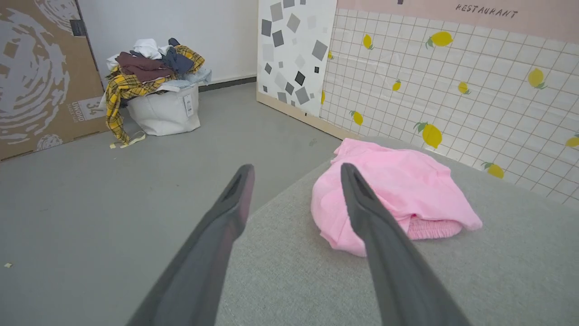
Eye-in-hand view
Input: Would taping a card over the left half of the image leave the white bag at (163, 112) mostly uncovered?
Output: no
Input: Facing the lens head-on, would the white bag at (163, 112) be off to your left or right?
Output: right
